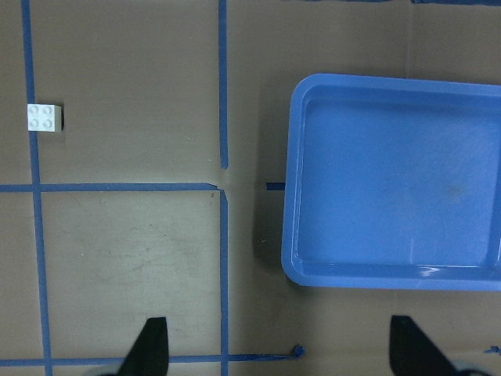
> Horizontal and vertical move so the jaws point at the block seen at (44, 117)?
1: right: 27.0cm and up: 11.6cm
2: left: 27.0cm and down: 11.6cm
3: left: 27.0cm and up: 11.6cm
4: right: 27.0cm and down: 11.6cm
3
> how far forward along the gripper's pointing direction is the block seen at (44, 117) relative to the finger tips
1: 54.4cm
2: 98.5cm
3: 30.1cm
4: 16.6cm
3
